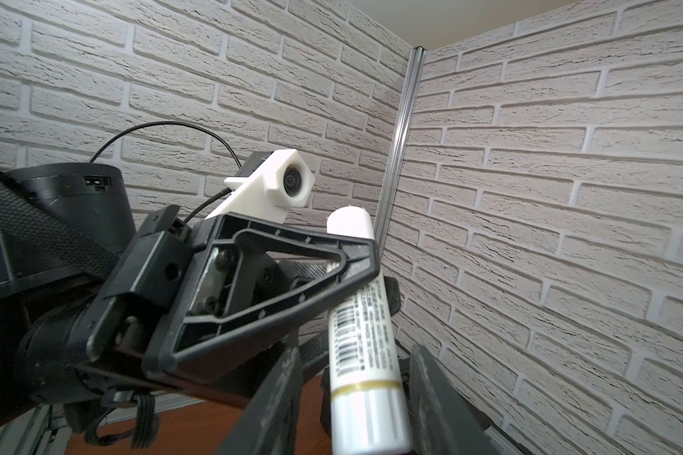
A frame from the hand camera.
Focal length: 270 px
Prompt: fingertips to the glue stick under 1 inch? Yes or no?
Response: yes

